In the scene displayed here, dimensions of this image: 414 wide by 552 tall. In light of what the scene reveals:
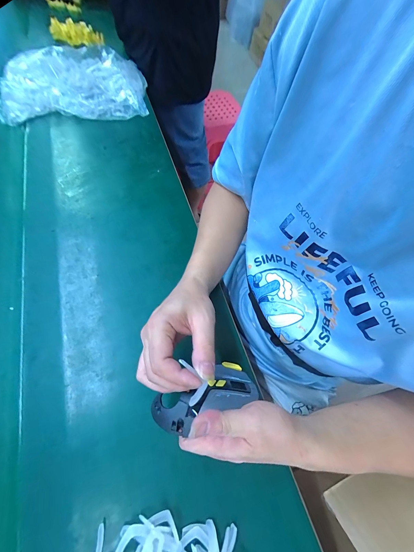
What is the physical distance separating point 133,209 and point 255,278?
280mm

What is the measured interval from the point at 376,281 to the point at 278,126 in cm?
18.0

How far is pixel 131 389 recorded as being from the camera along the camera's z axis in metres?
0.300

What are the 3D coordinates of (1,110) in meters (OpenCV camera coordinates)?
(-0.510, -0.409, 0.557)

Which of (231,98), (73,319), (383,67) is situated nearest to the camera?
(383,67)

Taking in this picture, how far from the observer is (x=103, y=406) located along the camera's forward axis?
0.947 feet

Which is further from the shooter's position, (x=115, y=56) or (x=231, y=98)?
(x=231, y=98)

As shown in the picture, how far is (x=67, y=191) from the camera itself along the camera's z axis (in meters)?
0.448

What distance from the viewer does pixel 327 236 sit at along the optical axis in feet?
0.761

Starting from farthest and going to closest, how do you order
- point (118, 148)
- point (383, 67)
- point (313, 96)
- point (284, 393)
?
point (118, 148) → point (284, 393) → point (313, 96) → point (383, 67)

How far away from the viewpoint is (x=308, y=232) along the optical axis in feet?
0.798

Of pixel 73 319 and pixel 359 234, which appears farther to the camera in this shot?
pixel 73 319

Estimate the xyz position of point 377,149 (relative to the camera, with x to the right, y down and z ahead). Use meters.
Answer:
(0.131, -0.097, 0.177)

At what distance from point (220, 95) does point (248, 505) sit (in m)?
1.357

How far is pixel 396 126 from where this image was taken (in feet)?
0.539

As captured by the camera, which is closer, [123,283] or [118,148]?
[123,283]

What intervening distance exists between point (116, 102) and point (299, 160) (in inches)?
23.27

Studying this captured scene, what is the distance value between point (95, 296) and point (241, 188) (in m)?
0.281

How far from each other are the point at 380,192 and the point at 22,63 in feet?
3.084

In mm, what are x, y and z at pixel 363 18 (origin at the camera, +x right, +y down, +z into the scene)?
(111, -183, 164)

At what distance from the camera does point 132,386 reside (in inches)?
11.86

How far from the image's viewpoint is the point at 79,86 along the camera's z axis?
61.0cm

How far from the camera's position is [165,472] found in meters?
0.266
